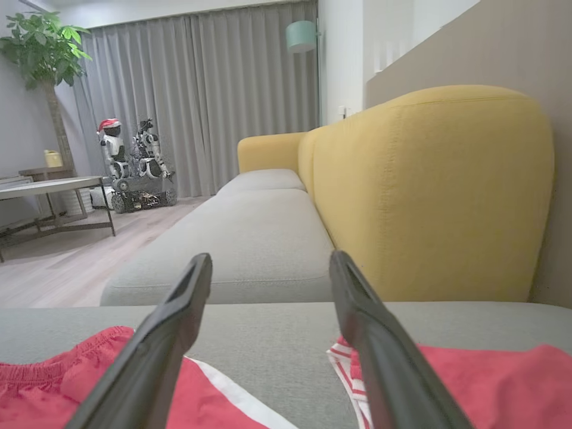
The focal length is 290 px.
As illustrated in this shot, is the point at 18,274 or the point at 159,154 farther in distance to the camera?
the point at 159,154

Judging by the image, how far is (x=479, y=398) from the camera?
0.200 meters

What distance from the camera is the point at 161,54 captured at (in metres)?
3.529

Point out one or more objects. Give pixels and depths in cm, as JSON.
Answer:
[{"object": "low table", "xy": [46, 187], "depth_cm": 179.4}, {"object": "shorts", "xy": [33, 387], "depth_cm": 23.9}]

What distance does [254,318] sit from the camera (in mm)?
391

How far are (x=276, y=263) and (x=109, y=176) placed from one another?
143.04 inches

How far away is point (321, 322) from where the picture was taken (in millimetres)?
374

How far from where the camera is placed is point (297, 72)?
356.7 centimetres

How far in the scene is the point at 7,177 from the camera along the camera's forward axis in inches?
89.36

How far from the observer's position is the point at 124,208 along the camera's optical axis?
3135mm

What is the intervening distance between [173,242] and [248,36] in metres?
3.446

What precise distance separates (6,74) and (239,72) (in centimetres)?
229.8

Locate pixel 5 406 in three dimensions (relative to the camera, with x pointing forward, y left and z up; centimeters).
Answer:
(21.9, 24.5, -16.7)

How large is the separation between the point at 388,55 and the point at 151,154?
265.0 centimetres

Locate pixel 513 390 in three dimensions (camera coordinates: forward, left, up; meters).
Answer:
(0.206, -0.165, -0.127)

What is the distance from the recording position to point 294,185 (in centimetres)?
182.1

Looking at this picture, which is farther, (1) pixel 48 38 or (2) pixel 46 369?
(1) pixel 48 38

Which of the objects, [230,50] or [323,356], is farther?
[230,50]
